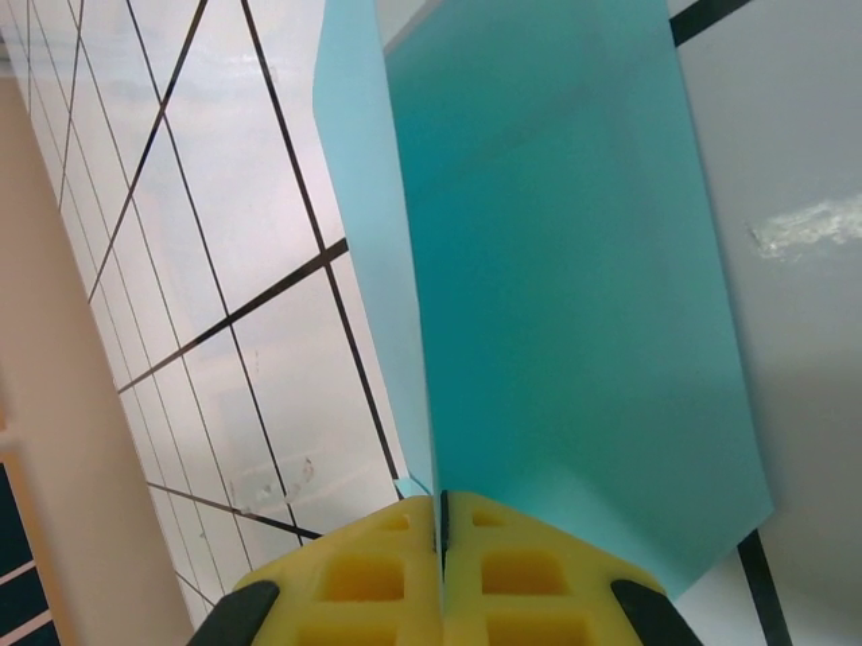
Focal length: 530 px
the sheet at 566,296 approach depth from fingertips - 2 centimetres
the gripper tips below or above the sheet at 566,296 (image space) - below
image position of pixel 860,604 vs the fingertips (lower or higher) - lower
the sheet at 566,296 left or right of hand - right
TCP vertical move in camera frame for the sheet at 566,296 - up
